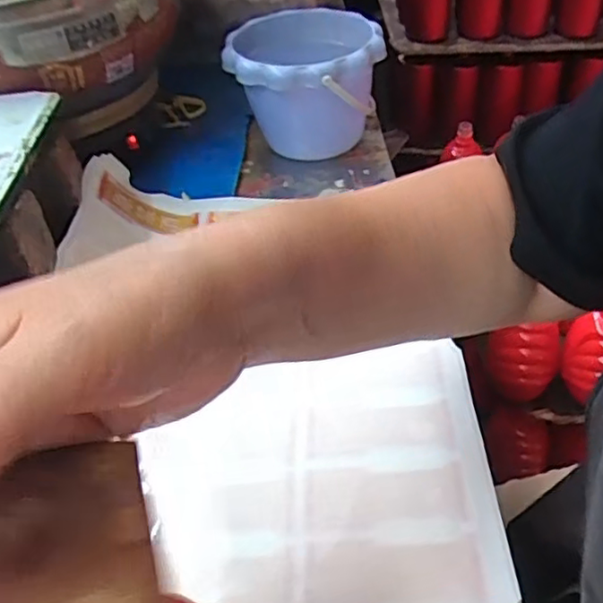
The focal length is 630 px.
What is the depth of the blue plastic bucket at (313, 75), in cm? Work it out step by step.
Opposite edges: (221, 55), (386, 55)
True span ≈ 17.0 cm
Span in the image = 386 - 221 = 165 px
Depth = focal length × true span / span in the image = 630 × 17.0 / 165 = 64.9 cm
